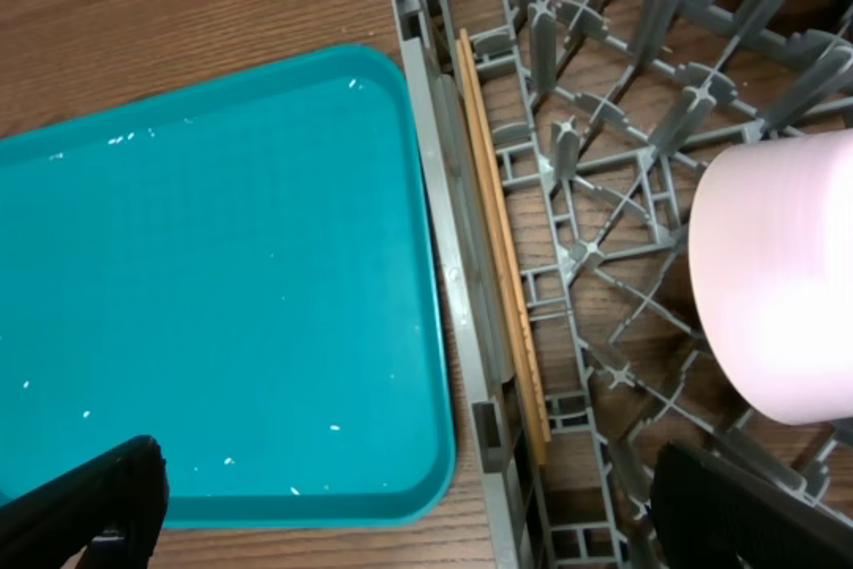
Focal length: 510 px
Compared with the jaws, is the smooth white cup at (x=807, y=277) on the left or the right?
Right
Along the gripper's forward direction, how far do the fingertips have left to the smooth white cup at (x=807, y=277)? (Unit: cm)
Approximately 8.4 centimeters
